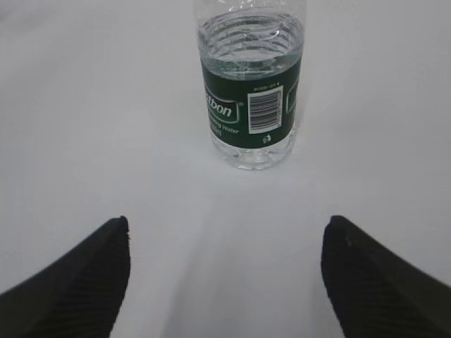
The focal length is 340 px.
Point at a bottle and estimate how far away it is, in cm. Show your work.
Pixel: (251, 92)
Opposite edges: (204, 84), (298, 84)
Size in the image = 298 − 204 = 94 px
Physical size ≈ 5.6 cm
Distance = focal length × physical size / size in the image = 340 × 5.6 / 94 = 20.3 cm
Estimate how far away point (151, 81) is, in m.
0.33
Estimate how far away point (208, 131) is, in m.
0.28
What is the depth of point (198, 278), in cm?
19.1
